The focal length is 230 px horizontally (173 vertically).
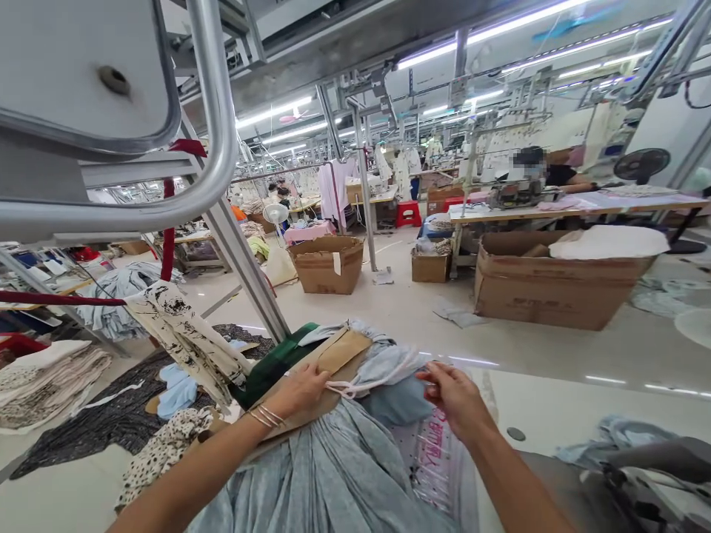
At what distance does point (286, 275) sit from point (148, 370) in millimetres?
1689

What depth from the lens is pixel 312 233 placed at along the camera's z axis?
3.142m

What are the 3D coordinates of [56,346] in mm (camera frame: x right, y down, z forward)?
(-2628, 956, 1454)

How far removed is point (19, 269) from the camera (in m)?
1.032

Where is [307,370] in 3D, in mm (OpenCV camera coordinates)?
(-102, 292, 484)

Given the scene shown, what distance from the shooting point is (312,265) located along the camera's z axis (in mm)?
2032

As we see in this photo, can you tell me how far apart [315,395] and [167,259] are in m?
0.456

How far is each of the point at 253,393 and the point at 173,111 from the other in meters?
0.753

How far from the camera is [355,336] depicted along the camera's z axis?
63.8 centimetres

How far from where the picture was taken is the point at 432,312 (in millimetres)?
2053

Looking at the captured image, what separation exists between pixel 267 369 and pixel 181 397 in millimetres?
1286

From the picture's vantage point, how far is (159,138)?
0.125m

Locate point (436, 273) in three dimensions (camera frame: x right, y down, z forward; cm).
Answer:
(66.8, 7.9, 229.5)

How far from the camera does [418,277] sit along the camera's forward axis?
230.7 cm

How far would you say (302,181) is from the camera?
4523 mm

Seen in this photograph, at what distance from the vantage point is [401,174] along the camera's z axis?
4.532m
